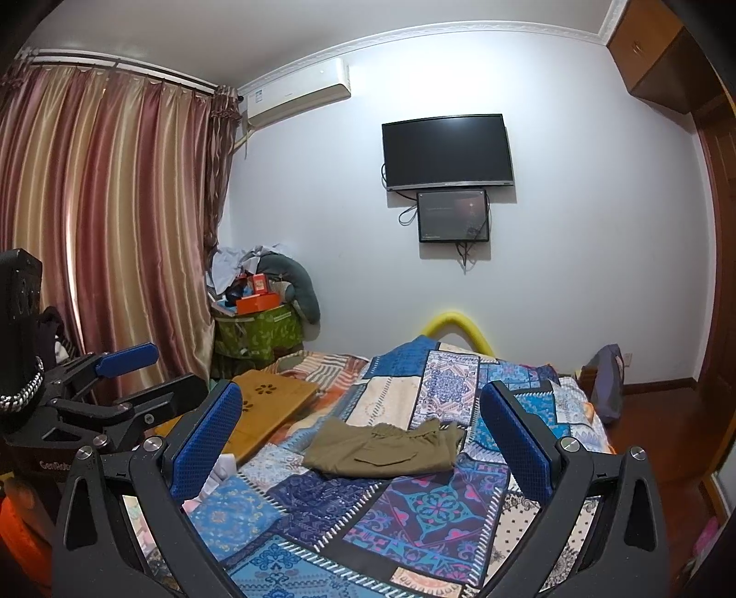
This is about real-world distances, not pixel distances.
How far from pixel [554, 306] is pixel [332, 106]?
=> ~1931 mm
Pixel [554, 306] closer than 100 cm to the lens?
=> nope
